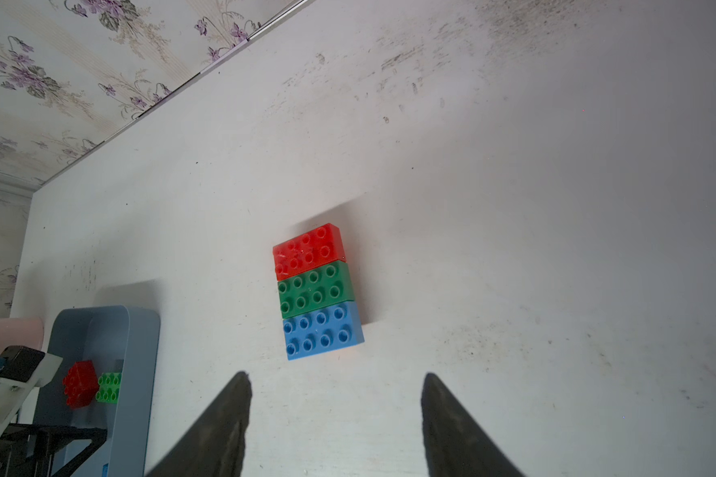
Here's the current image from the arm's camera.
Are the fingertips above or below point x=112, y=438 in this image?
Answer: above
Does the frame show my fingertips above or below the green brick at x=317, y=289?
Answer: below
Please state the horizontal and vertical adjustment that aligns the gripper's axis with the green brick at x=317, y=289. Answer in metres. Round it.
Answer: left: 0.01 metres; down: 0.05 metres
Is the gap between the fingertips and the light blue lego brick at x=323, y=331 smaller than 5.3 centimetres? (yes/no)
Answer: no
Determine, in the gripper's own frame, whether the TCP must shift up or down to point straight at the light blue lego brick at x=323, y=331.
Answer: down
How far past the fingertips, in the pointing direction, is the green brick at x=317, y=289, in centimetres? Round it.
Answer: about 12 centimetres
